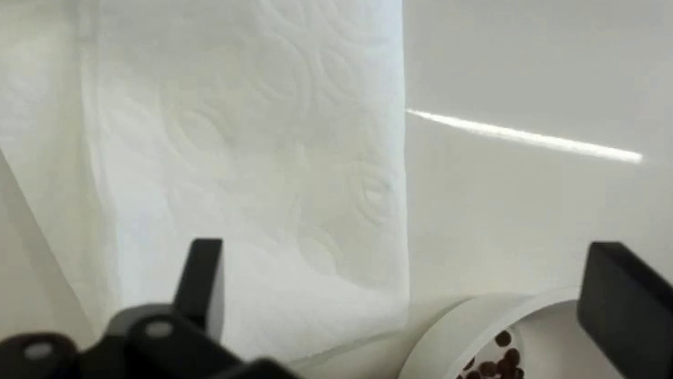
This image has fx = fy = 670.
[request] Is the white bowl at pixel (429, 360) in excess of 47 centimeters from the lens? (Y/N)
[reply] N.
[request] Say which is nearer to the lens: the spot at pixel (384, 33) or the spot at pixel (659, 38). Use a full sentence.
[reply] Checking the spot at pixel (384, 33) against the spot at pixel (659, 38), the one with less depth is the spot at pixel (384, 33).
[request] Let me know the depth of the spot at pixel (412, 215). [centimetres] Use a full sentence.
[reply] From where the picture was taken, the spot at pixel (412, 215) is about 32.1 centimeters away.
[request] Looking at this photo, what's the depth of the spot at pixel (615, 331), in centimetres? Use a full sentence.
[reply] From the look of it, the spot at pixel (615, 331) is 15.1 centimeters from the camera.
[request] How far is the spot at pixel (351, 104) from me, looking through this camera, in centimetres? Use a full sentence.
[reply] The distance from the camera to the spot at pixel (351, 104) is 28.3 centimeters.
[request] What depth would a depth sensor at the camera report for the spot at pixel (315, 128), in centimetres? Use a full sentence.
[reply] The camera sees the spot at pixel (315, 128) at a depth of 27.6 centimeters.
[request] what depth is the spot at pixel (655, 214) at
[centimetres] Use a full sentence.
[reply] The z-distance from the camera to the spot at pixel (655, 214) is 40.6 centimeters.
